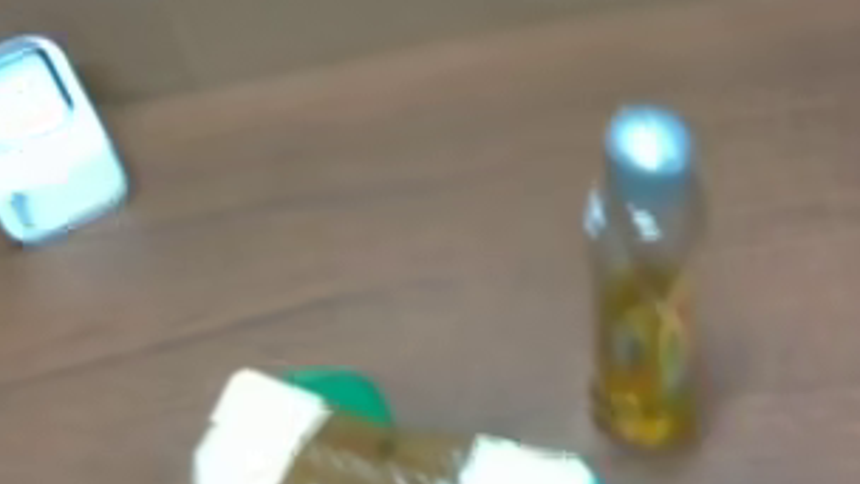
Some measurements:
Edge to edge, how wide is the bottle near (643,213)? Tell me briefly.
Around 0.035 m, I'd say.

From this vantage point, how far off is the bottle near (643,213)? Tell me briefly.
Maybe 0.349 m.

